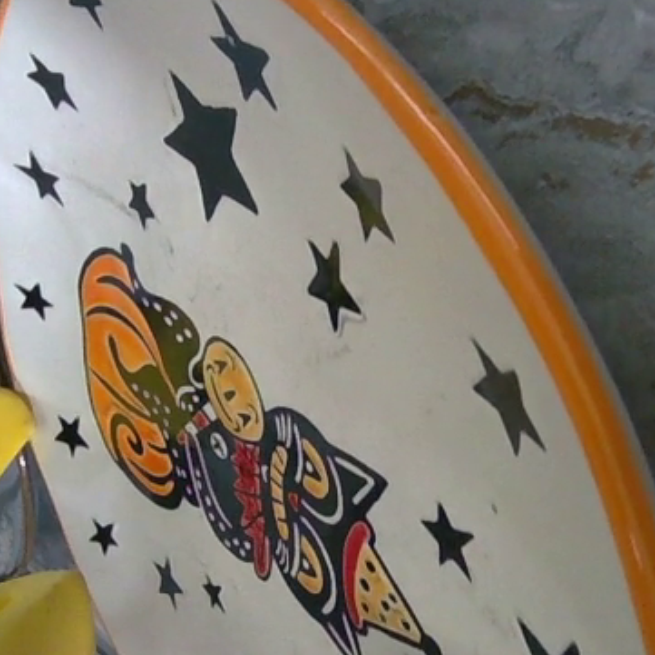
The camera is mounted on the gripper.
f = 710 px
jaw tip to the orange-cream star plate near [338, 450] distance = 3.5 centimeters
